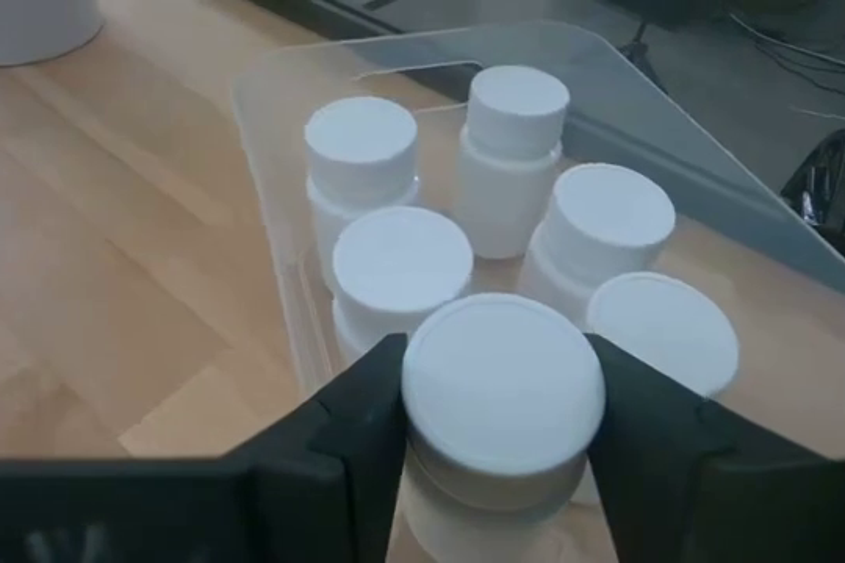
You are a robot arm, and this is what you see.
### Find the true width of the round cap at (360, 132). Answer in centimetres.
3.3cm

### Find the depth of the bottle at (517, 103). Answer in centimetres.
17.3cm

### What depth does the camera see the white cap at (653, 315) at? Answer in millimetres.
123mm

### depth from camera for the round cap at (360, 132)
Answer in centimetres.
15.7cm

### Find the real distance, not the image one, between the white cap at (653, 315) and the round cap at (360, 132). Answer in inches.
3.9in

